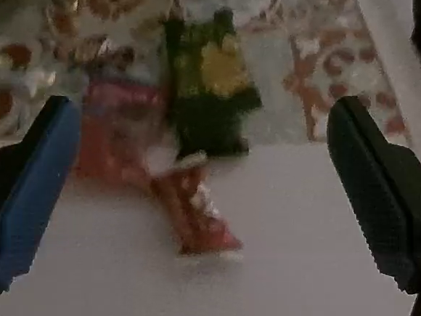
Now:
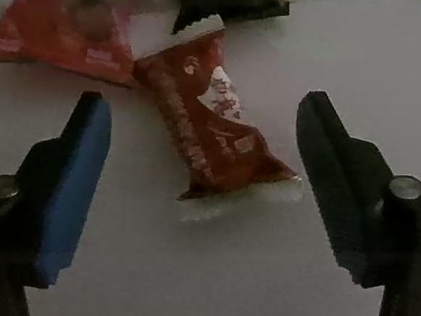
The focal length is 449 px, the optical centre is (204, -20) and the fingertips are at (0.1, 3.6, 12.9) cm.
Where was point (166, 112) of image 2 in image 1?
[169, 208]
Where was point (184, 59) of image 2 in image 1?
[181, 178]
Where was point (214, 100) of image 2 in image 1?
[198, 202]
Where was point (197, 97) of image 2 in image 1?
[188, 200]
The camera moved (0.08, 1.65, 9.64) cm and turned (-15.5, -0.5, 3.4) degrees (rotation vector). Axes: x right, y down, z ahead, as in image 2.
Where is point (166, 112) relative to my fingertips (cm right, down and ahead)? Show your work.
In image 1: (169, 208)
Lens distortion: too large to triangulate
Depth ~ 12.6 cm
Right of the camera = (x - centre x) * depth / focal length = (166 - 204) * 12.6 / 449 = -1.1 cm
Down from the camera = (y - centre y) * depth / focal length = (112 - (-20)) * 12.6 / 449 = 3.7 cm
Offset = (right, down, depth) - fingertips = (-1.1, 3.7, 12.6) - (0.1, 3.6, 12.9) = (-1.2, 0.1, -0.3) cm
Between the fingers? yes
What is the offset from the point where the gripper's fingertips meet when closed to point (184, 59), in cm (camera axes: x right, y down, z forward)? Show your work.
In image 1: (181, 178)
Lens distortion: too large to triangulate
Depth ~ 13.3 cm
Right of the camera = (x - centre x) * depth / focal length = (184 - 204) * 13.3 / 449 = -0.6 cm
Down from the camera = (y - centre y) * depth / focal length = (59 - (-20)) * 13.3 / 449 = 2.3 cm
Offset = (right, down, depth) - fingertips = (-0.6, 2.3, 13.3) - (0.1, 3.6, 12.9) = (-0.7, -1.3, 0.4) cm
Between the fingers? maybe
